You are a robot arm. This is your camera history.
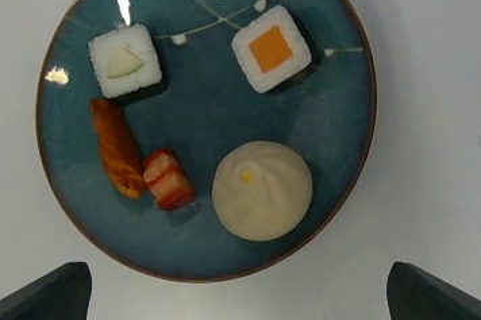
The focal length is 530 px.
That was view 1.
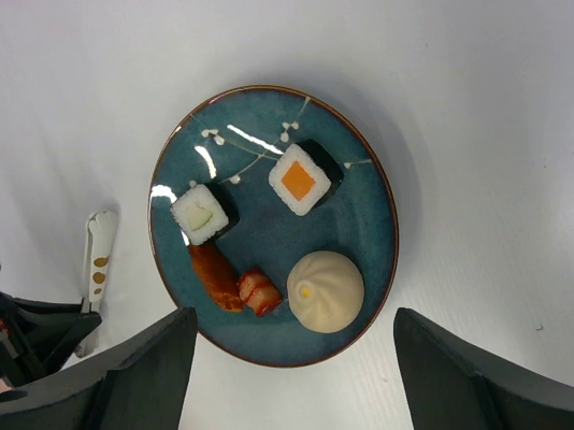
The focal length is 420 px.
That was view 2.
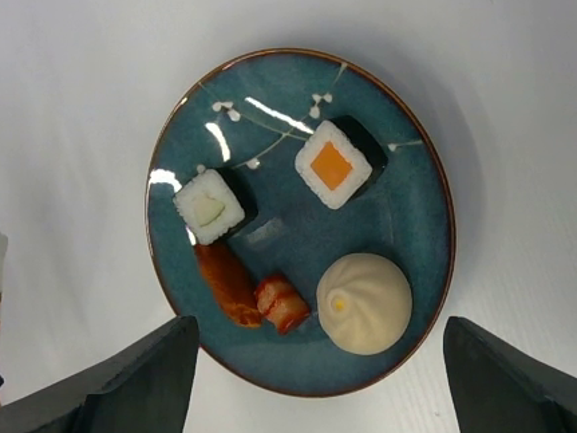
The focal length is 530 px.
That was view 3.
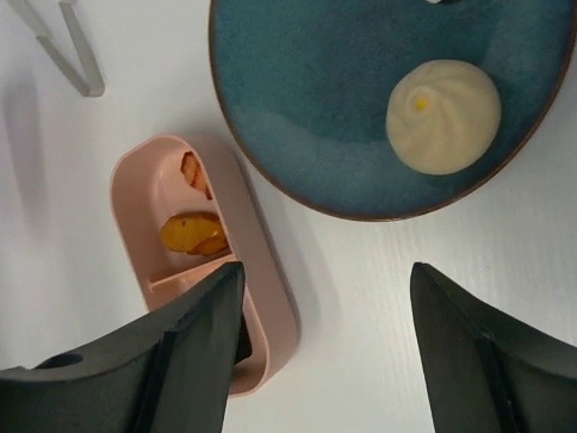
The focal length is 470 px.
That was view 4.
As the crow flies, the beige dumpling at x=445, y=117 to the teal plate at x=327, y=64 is 10.1 cm.
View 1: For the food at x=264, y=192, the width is 5.7 cm.
